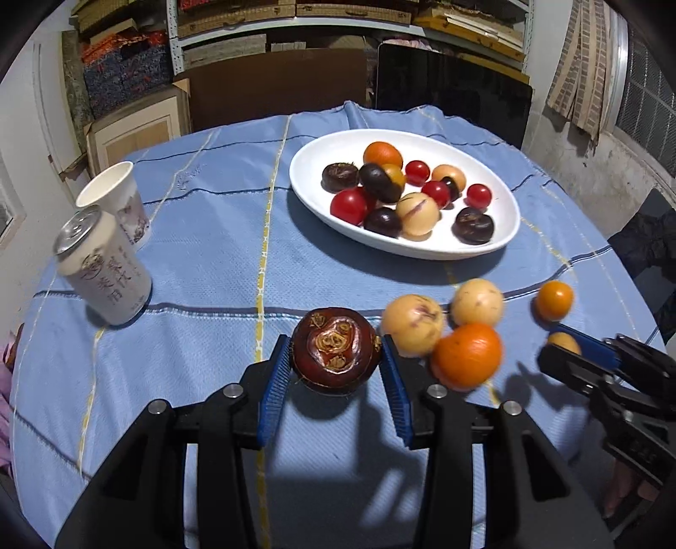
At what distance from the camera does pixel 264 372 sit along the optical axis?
0.091 meters

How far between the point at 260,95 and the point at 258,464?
1271 millimetres

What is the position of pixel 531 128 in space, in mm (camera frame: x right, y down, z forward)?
(1256, -959, 1088)

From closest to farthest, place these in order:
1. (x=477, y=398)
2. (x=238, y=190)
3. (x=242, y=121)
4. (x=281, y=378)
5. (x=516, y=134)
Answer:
1. (x=281, y=378)
2. (x=477, y=398)
3. (x=238, y=190)
4. (x=242, y=121)
5. (x=516, y=134)

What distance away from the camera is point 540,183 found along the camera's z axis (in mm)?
330

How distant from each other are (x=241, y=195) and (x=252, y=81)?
101.7 centimetres

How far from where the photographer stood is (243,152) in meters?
0.356

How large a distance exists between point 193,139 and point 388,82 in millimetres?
954

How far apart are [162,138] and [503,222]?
1.307 meters

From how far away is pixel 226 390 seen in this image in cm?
7.7

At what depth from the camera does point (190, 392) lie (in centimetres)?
14.3

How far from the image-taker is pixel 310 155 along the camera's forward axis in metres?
0.282

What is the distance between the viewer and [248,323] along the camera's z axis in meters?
0.177

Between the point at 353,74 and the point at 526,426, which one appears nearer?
the point at 526,426

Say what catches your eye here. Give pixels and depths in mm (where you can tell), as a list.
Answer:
- white oval plate (312,156): 284 mm
- drink can (103,265)
- dark brown water chestnut (336,349)
- round table (211,275): 204 mm
- paper cup (115,200)

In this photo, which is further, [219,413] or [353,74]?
[353,74]

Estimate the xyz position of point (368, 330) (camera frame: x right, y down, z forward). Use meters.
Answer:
(0.015, 0.023, 0.114)

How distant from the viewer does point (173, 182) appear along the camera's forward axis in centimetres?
30.8
